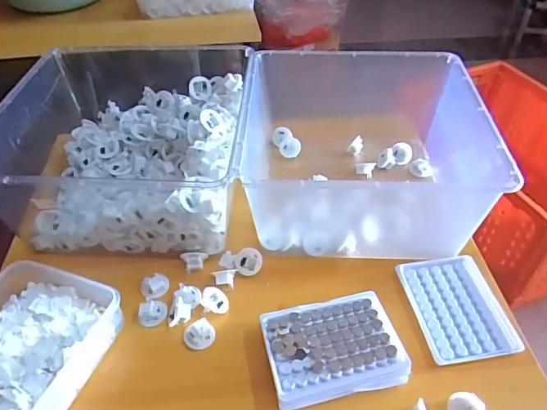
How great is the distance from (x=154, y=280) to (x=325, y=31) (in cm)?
104.3

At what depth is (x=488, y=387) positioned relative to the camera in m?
0.456

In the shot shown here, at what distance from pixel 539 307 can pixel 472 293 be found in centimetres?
59.3

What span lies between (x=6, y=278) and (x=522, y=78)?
1233 mm

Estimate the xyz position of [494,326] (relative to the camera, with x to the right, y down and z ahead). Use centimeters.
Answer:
(24.0, 13.2, 49.6)

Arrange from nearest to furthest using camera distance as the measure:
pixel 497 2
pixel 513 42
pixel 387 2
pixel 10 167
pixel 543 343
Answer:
pixel 10 167 → pixel 543 343 → pixel 513 42 → pixel 497 2 → pixel 387 2

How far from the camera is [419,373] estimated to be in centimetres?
47.0

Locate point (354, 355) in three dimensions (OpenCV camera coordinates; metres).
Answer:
(0.080, 0.148, 0.450)

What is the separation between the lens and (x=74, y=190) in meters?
0.628

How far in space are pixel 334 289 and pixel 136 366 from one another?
0.771ft

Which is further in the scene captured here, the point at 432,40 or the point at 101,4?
the point at 432,40

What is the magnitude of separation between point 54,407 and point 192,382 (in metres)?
0.128

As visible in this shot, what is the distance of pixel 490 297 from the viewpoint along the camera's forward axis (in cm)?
52.3

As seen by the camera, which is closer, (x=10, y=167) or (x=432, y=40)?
(x=10, y=167)

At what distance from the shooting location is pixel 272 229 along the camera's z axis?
0.581m

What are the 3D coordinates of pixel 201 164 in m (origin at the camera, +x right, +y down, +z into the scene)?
(-0.085, -0.048, 0.545)

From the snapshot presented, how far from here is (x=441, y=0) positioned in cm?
215.8

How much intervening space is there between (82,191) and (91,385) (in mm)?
262

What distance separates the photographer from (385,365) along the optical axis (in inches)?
17.48

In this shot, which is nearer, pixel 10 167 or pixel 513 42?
pixel 10 167

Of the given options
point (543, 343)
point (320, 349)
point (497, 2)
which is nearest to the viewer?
point (320, 349)

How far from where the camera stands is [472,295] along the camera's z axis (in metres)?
0.525

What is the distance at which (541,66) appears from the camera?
172.7 centimetres
